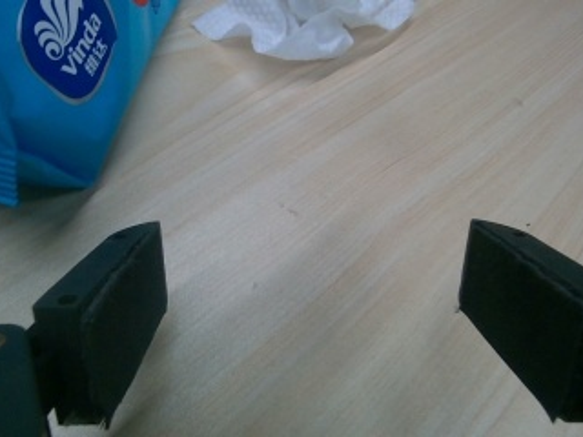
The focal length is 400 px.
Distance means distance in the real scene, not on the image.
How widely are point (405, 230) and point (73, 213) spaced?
0.385 feet

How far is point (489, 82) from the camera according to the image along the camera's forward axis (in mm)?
215

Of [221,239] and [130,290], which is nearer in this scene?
[130,290]

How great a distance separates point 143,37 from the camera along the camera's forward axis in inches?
5.61

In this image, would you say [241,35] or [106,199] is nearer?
[106,199]

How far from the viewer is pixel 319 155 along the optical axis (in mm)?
160

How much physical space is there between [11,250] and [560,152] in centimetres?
23.8

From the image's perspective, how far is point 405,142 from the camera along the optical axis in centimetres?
17.6

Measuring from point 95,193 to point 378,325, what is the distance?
0.10 meters

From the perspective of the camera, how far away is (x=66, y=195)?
12.5cm

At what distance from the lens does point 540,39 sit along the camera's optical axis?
0.823 feet

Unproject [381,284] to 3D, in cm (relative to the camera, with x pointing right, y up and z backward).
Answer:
(3.2, -2.3, -14.0)

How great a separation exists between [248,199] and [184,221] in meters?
0.02

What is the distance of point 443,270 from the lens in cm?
15.0

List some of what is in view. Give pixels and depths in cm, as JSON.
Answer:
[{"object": "blue wet-wipe pack", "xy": [8, 82], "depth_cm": 9.5}]

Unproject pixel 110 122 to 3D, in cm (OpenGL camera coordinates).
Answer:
(-6.0, 3.2, -12.9)

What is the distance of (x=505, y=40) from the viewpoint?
9.44 inches

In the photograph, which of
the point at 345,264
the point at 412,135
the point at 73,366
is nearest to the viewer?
the point at 73,366
